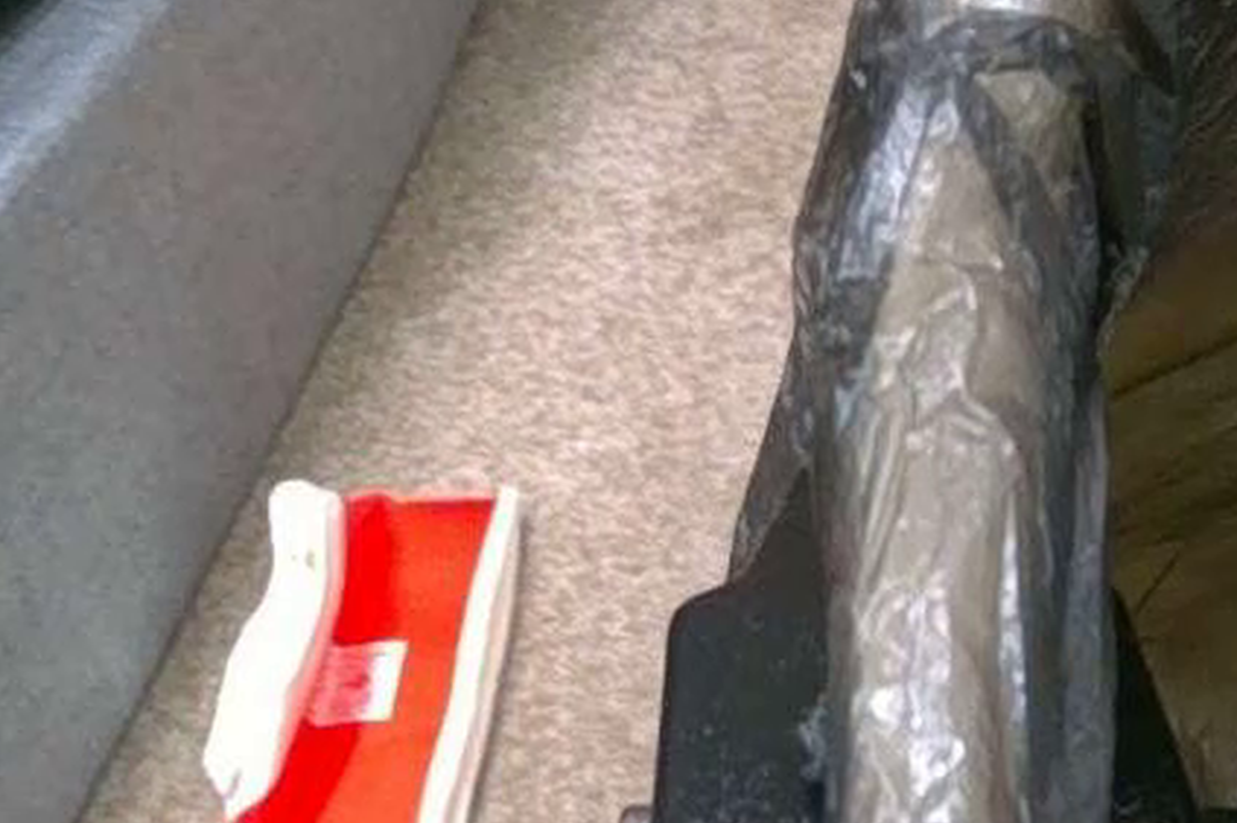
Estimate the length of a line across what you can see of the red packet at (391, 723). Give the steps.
Real size ≈ 10.2 cm
Edges: (221, 686), (486, 744)
Size in the image = √((486 − 221)² + (744 − 686)²) = 271 px
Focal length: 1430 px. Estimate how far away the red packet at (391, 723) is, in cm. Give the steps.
Distance from the camera = focal length × real size / size in the image = 1430 × 10.2 / 271 = 53.8 cm
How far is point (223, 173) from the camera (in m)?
0.582
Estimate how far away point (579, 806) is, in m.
0.526
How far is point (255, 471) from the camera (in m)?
0.622
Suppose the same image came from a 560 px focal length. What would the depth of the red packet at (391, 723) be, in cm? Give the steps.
Distance from the camera = focal length × real size / size in the image = 560 × 10.2 / 271 = 21.1 cm
